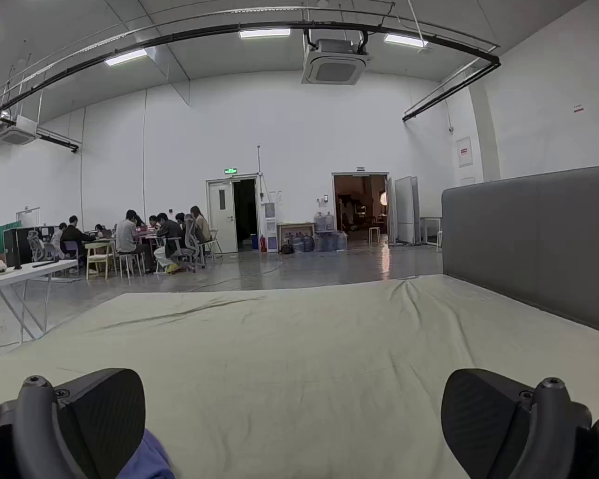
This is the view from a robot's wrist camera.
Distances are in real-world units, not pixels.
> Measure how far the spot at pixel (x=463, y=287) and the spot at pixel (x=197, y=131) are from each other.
752 centimetres.
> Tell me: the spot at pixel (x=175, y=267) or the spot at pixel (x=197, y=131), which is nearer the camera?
The spot at pixel (x=175, y=267).
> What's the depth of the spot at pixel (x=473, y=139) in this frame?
635 centimetres.
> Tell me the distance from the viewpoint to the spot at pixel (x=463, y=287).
115 centimetres.
